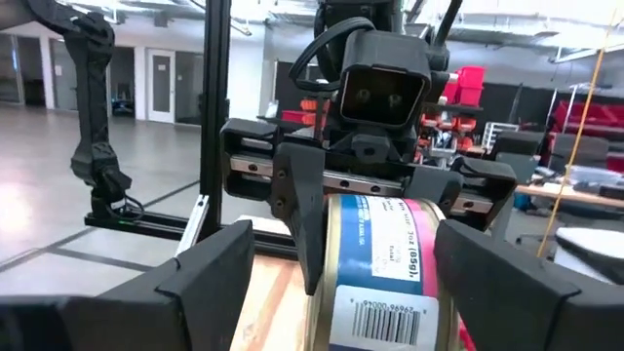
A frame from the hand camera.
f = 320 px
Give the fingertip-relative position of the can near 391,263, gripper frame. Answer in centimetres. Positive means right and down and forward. [+1.6, +1.1, -0.4]
